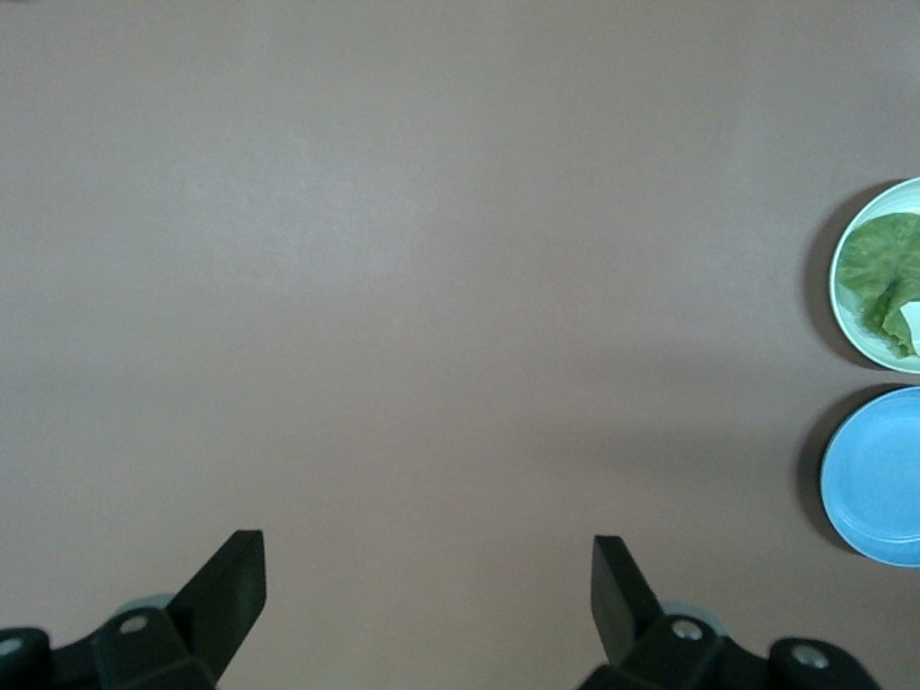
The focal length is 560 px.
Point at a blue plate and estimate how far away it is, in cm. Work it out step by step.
Pixel: (870, 473)
Opposite edges: (870, 401), (870, 557)
Apparent size = 557 - 401 = 156 px
Actual size ≈ 17.3 cm
Distance from the camera = focal length * actual size / apparent size = 560 * 17.3 / 156 = 62.1 cm
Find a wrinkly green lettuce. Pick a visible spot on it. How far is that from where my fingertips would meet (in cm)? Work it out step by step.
Where the fingertips would meet: pixel (429, 561), depth ≈ 16.4 cm
Wrinkly green lettuce: pixel (880, 255), depth ≈ 56.9 cm
Forward = object depth - fingertip depth = 56.9 - 16.4 = 40.5 cm
Right of the fingertips ≈ 43.9 cm
Down from the fingertips ≈ -16.1 cm
Straight-line distance = sqrt(forward^2 + right^2 + down^2) = sqrt(40.5^2 + 43.9^2 + (-16.1)^2) = 61.9 cm
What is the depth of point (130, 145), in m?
0.60
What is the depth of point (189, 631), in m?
0.11
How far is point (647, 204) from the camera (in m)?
0.58
